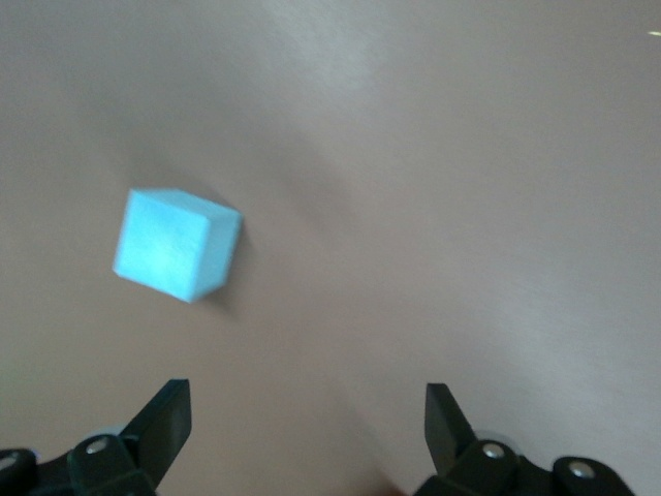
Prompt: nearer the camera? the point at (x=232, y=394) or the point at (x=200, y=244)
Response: the point at (x=200, y=244)

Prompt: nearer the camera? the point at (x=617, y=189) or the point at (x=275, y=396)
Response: the point at (x=617, y=189)

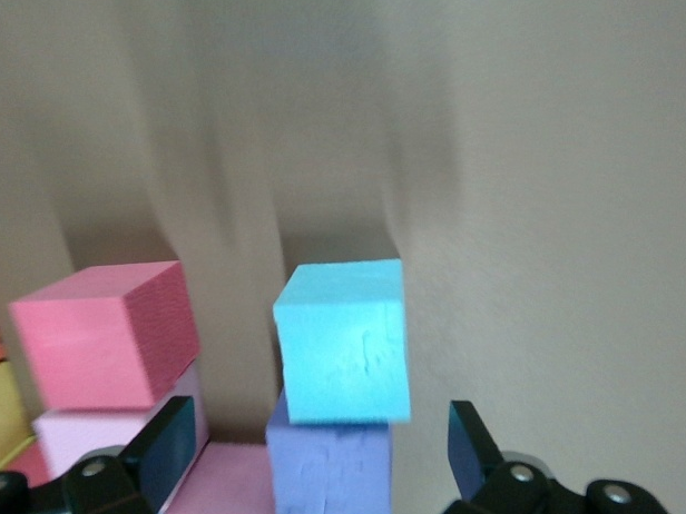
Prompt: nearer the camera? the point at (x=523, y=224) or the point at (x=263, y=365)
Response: the point at (x=523, y=224)

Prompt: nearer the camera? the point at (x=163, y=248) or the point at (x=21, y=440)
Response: the point at (x=163, y=248)

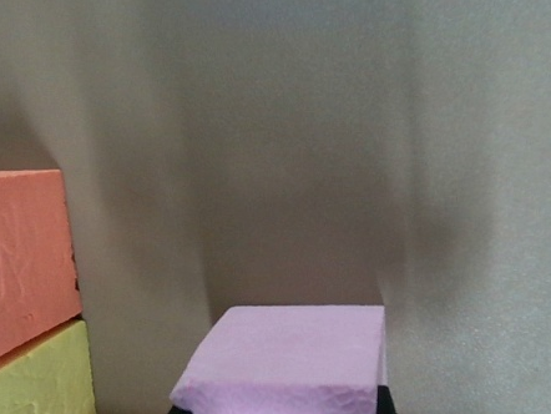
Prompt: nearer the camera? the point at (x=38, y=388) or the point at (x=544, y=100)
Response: the point at (x=544, y=100)

